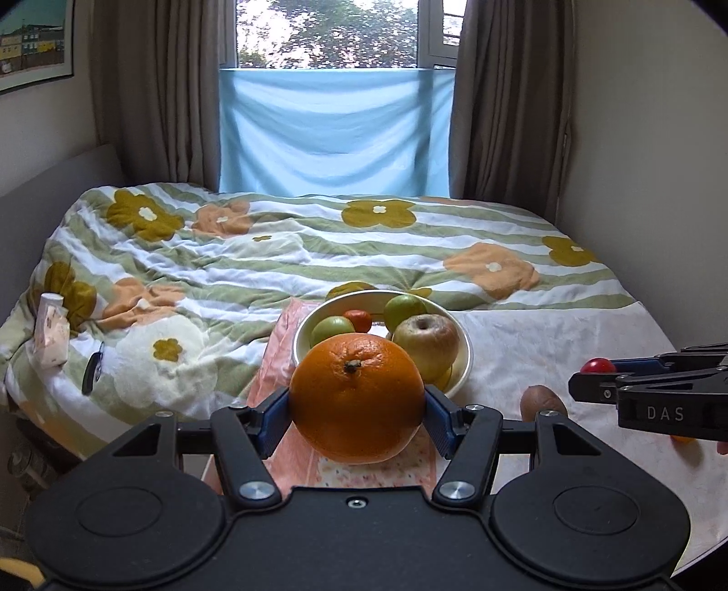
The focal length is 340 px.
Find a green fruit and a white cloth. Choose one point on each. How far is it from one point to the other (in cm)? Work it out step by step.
Green fruit: pixel (403, 306), depth: about 40.5 cm
White cloth: pixel (522, 349), depth: about 41.6 cm
Difference across the image: about 17.6 cm
Depth difference = 41.6 - 40.5 = 1.1 cm
Straight-line distance = sqrt(difference across the image^2 + depth difference^2) = sqrt(17.6^2 + 1.1^2) = 17.6 cm
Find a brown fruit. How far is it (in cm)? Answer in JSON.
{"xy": [537, 398], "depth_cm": 31.5}
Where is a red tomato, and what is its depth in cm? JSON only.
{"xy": [595, 366], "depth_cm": 18.3}
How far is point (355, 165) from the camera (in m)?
1.560
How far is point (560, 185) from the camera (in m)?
1.349
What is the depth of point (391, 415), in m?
0.122
